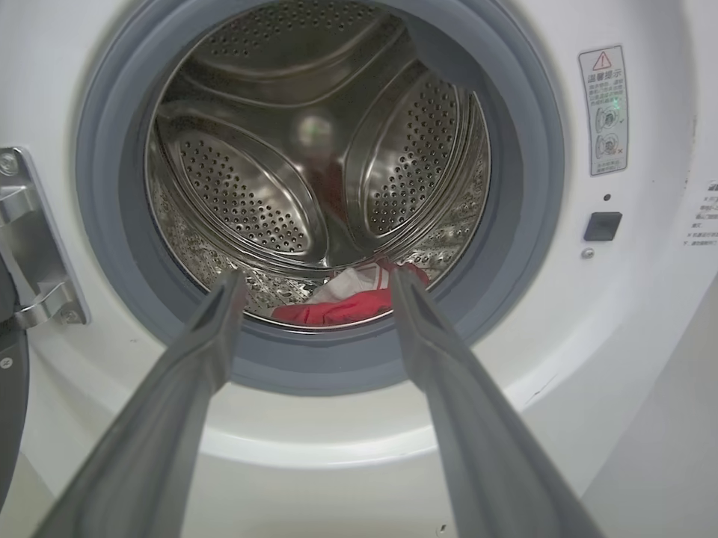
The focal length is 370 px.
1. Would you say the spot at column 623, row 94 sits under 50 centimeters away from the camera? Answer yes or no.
yes
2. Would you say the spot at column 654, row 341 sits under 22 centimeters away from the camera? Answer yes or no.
no
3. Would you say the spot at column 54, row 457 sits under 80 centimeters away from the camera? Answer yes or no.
yes
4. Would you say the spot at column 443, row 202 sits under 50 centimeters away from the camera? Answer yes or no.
no
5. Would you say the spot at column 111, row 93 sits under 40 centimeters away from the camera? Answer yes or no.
yes
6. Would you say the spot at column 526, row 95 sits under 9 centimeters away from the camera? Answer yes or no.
no
